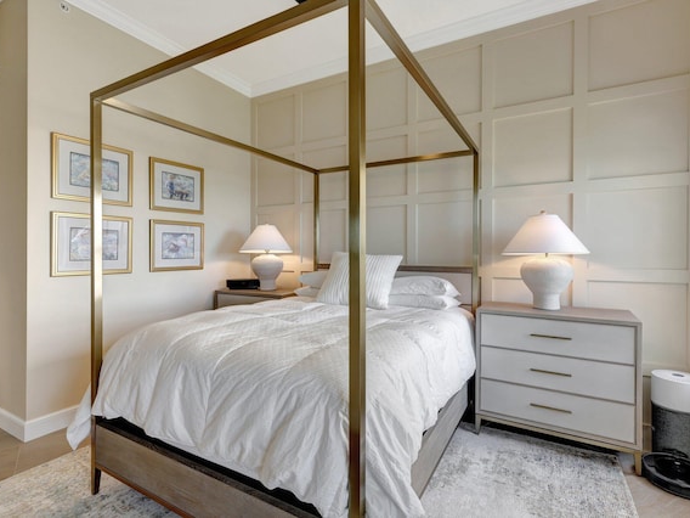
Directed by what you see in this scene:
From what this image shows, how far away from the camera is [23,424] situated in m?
2.29

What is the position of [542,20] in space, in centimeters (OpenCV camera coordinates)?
(139, -169, 261)

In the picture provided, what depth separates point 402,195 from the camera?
10.3 ft

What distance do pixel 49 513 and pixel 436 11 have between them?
3734 mm

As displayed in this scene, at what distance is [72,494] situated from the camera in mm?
1748

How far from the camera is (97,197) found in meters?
1.69

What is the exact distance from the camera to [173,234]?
3243mm

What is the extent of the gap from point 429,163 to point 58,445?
10.5ft

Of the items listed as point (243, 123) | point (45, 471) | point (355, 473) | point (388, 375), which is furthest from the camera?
point (243, 123)

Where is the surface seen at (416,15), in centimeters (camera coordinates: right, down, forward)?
(53, -183, 277)

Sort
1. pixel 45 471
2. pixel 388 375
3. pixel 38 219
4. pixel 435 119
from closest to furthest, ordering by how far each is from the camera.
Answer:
pixel 388 375 → pixel 45 471 → pixel 38 219 → pixel 435 119

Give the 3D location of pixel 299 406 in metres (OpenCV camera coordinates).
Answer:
(-0.14, 0.45, 1.12)

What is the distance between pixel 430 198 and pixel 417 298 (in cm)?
94

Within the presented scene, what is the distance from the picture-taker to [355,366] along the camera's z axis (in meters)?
1.02

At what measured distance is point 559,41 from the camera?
258 cm

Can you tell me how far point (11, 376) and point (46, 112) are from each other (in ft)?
5.72

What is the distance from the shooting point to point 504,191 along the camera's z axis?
273 cm

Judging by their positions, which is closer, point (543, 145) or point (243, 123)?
point (543, 145)

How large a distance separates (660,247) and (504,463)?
1.64 m

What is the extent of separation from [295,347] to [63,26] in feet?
9.10

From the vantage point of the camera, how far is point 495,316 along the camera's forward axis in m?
2.28

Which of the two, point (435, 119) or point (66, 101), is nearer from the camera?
point (66, 101)

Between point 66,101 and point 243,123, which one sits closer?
point 66,101
